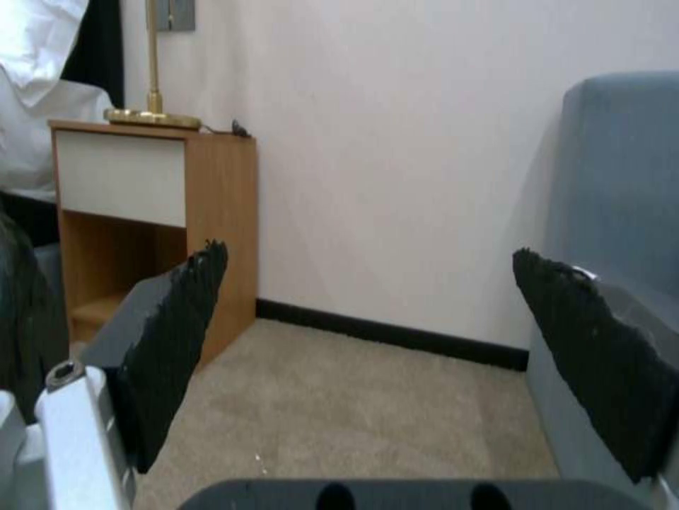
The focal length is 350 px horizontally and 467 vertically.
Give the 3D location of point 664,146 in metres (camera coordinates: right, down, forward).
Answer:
(0.651, -0.164, 0.681)

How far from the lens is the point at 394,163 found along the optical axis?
98.3cm

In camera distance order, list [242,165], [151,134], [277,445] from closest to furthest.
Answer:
[277,445]
[151,134]
[242,165]

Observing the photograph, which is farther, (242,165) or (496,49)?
(242,165)

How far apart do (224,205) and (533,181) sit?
2.675 feet

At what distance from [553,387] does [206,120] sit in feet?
3.587

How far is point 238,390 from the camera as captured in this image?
2.660ft

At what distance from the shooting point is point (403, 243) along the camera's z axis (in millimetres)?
1004

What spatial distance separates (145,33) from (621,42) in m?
1.346

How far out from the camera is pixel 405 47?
93.4 cm

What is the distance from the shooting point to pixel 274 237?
110.3 cm

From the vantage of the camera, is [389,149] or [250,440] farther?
[389,149]

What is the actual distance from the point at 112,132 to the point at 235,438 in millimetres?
595

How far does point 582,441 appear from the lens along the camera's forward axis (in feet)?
1.738

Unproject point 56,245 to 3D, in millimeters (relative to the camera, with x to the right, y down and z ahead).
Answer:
(-780, -21, 948)

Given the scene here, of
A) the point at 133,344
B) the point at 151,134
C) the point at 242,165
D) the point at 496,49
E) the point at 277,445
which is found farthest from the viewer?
the point at 242,165

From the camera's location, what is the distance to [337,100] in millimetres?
1001

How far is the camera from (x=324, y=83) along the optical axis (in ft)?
3.295

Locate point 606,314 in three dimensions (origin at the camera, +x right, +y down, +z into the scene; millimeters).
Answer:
(64, 11, 82)

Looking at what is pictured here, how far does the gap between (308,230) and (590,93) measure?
0.747 metres

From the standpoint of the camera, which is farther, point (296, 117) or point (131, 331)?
point (296, 117)

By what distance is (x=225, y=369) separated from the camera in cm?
87.9

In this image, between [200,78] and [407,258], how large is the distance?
0.782 meters
